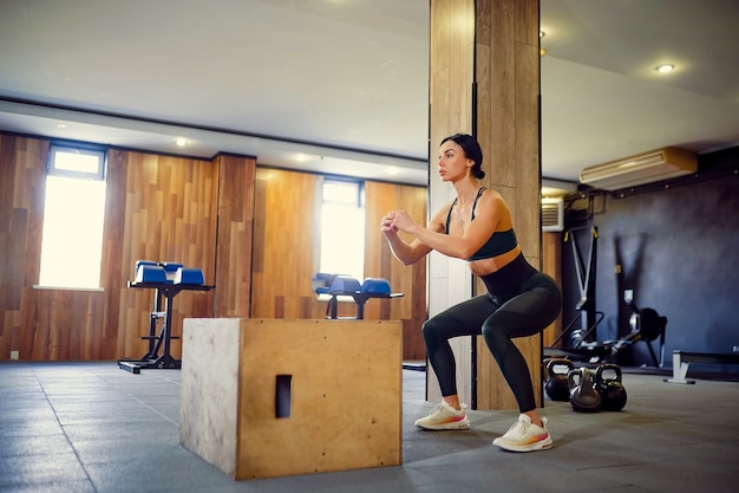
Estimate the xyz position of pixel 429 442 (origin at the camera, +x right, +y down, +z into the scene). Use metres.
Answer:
(0.24, 0.79, 2.53)

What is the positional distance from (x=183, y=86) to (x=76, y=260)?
305 centimetres

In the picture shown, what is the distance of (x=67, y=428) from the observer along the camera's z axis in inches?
105

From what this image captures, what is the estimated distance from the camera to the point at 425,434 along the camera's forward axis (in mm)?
2725

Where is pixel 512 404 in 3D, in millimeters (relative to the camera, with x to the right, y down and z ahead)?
(866, 955, 3773)

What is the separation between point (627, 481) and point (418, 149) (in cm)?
755

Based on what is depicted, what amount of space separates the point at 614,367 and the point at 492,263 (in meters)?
1.84

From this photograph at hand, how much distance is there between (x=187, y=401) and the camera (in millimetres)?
2367

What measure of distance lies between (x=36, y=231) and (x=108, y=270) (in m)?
1.00

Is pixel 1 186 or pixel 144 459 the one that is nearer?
pixel 144 459

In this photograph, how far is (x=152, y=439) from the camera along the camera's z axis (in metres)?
2.49

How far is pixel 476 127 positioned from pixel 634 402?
89.6 inches

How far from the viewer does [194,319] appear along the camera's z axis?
2.40m

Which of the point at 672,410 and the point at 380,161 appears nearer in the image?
the point at 672,410

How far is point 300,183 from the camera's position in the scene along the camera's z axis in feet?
31.9

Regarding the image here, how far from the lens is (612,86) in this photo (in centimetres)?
664

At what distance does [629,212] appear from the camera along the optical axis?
10219 millimetres

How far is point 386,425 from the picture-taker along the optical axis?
2.11 m

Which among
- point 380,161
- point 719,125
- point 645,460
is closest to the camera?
point 645,460

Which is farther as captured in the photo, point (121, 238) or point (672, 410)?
point (121, 238)

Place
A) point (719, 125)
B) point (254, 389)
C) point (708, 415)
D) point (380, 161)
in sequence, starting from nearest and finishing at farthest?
point (254, 389)
point (708, 415)
point (719, 125)
point (380, 161)

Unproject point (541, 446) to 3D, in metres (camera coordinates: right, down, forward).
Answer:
(0.66, 0.77, 2.41)

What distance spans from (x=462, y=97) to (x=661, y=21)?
95.2 inches
